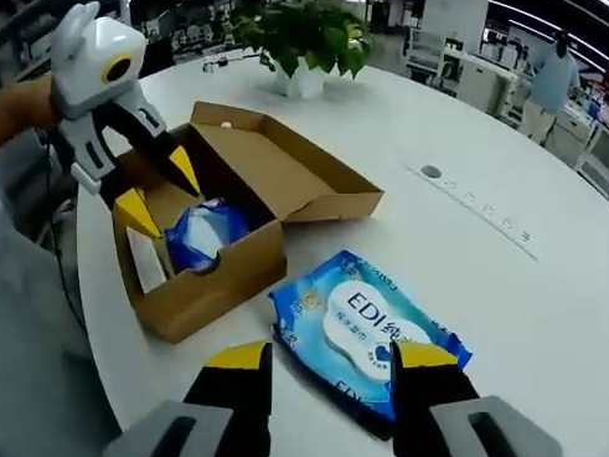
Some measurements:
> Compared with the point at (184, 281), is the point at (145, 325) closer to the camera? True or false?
false
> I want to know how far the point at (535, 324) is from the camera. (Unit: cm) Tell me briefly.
The depth is 22.3cm.
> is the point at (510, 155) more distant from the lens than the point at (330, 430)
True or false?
true
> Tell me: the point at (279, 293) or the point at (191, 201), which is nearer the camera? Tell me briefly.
Should be the point at (279, 293).
